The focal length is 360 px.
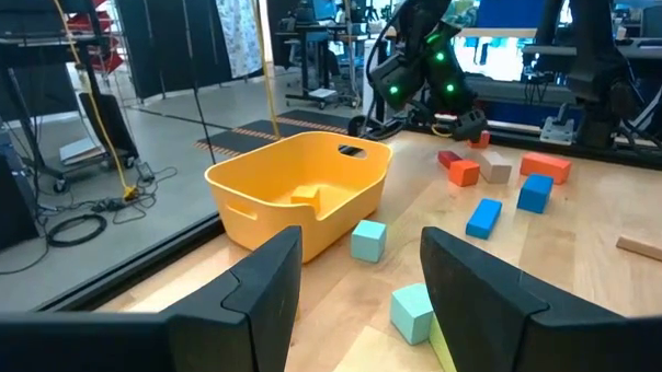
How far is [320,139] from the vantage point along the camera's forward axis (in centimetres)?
50.5

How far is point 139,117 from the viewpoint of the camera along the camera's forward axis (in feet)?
14.607

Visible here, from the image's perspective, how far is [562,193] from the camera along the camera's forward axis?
50.1cm

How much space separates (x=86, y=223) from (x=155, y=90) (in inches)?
141.18

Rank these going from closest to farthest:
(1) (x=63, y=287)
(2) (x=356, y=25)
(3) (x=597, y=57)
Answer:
(3) (x=597, y=57)
(1) (x=63, y=287)
(2) (x=356, y=25)

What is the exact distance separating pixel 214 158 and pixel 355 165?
2.836 m

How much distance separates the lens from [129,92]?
5.008m

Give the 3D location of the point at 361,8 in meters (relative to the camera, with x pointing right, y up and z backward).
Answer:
(0.379, 2.249, -4.474)

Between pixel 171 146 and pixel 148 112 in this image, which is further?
pixel 148 112

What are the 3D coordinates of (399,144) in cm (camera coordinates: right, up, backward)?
(13.3, 8.0, -69.4)

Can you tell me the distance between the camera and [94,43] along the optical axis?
8.156 ft

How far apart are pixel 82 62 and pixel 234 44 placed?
11.192 ft

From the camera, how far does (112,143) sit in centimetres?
284.5

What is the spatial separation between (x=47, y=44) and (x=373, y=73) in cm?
274.8

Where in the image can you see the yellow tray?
(293, 188)

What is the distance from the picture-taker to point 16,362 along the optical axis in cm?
3.5

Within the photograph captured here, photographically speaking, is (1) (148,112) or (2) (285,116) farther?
(1) (148,112)

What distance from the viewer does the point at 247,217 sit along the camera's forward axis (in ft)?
1.141
